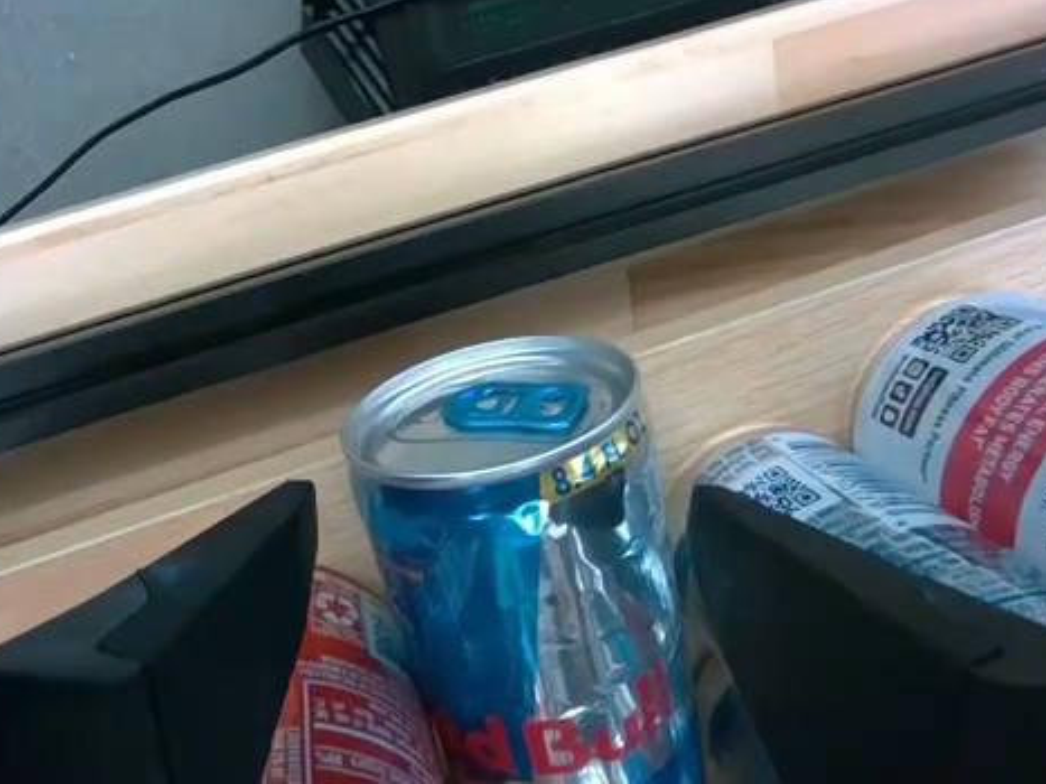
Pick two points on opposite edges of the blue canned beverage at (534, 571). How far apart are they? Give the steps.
True size ≈ 4.8 cm
Edges: (391, 596), (670, 549)
Size in pixels = √((670 − 391)² + (596 − 549)²) = 283 px
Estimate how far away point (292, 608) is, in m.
0.092
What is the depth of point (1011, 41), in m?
0.186
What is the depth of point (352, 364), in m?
0.182
